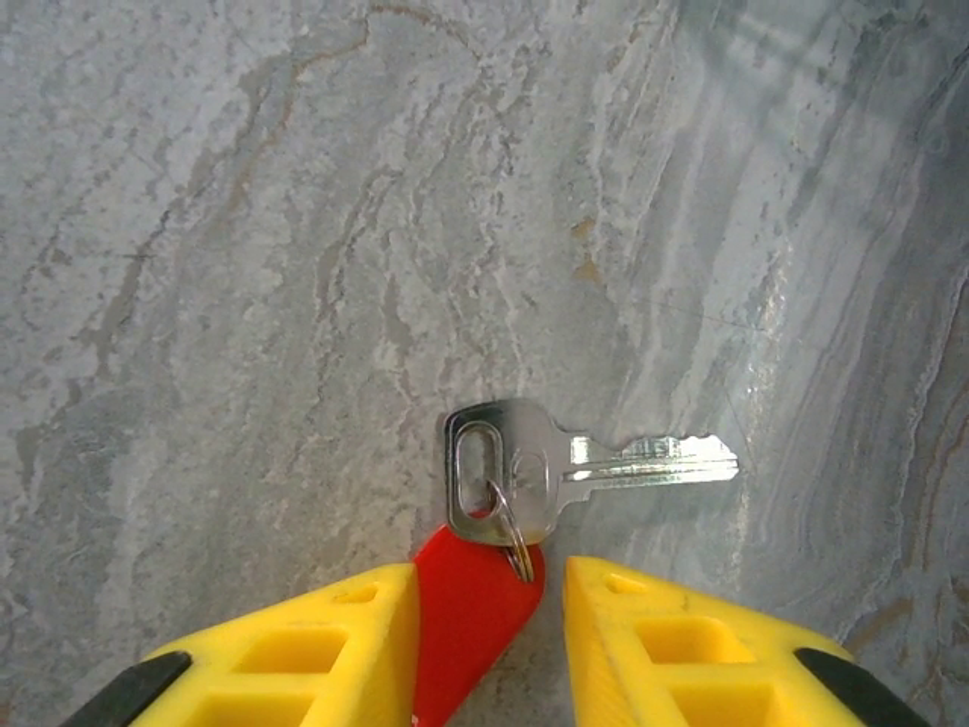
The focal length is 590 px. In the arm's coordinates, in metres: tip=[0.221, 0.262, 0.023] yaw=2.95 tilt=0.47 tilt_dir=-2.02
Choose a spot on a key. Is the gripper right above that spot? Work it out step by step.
Key: pixel (560, 462)
Where the gripper would land: (487, 574)
Gap right in the image ≈ 0.014 m
Gap up in the image ≈ 0.018 m
Image right, in the arm's axes = (cos(yaw), sin(yaw)) = (cos(2.95), sin(2.95)) = (-0.982, 0.190)
Image up, in the arm's axes = (-sin(yaw), cos(yaw)) = (-0.190, -0.982)
Move = gap right × image right + gap up × image up = 0.014 × (-0.982, 0.190) + 0.018 × (-0.190, -0.982) = (-0.017, -0.015) m
Target = tip + move = (0.221, 0.262) + (-0.017, -0.015) = (0.204, 0.247) m
Distance to move = √((-0.017)² + (-0.015)²) = 0.023 m
Lined up (within 0.02 m)? 0.023 ≥ 0.02, so no
